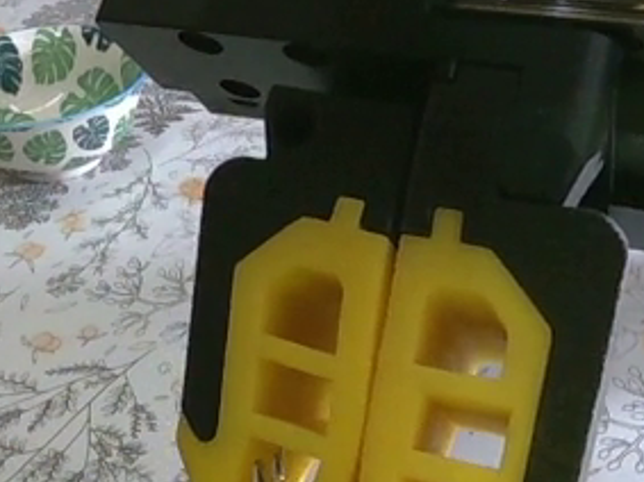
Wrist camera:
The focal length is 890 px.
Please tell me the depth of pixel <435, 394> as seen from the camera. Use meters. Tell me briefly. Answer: The z-distance from the camera to pixel <435, 394> is 0.109m.
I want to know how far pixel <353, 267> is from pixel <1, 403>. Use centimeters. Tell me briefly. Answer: The 3D distance between pixel <353, 267> and pixel <1, 403> comes to 27.5cm.
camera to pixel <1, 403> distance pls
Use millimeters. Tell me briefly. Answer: Measured from the camera, pixel <1, 403> is 345mm away.
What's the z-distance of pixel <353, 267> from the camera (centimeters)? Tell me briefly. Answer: The range from the camera to pixel <353, 267> is 11.2cm.
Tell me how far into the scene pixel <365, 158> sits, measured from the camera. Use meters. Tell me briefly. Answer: The depth of pixel <365, 158> is 0.114m.
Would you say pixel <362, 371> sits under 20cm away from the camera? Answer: Yes.
